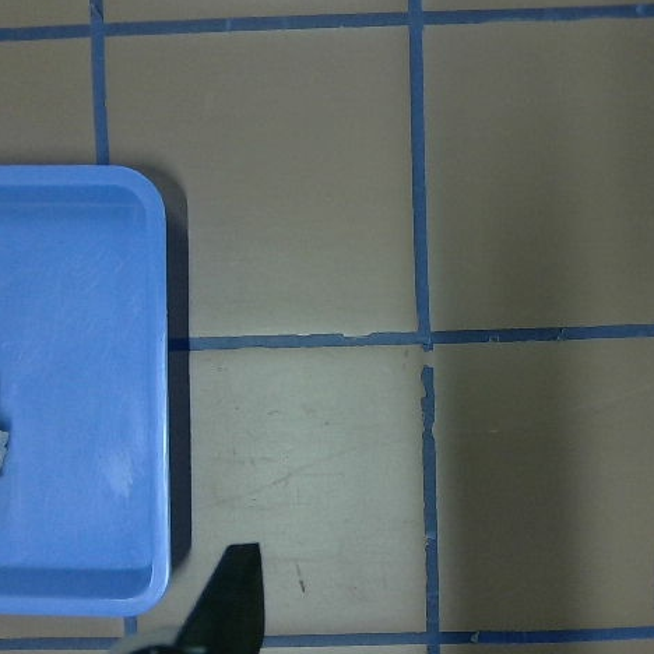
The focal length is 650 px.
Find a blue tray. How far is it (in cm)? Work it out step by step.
Position in the image: (60, 315)
Endpoints: (61, 166), (61, 614)
Size in the image = 614 − 166 = 448 px
True size ≈ 33.4 cm
Distance from the camera = focal length × true size ÷ size in the image = 650 × 33.4 ÷ 448 = 48.5 cm
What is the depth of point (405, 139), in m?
0.49
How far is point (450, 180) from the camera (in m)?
0.49
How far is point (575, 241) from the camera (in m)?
0.49
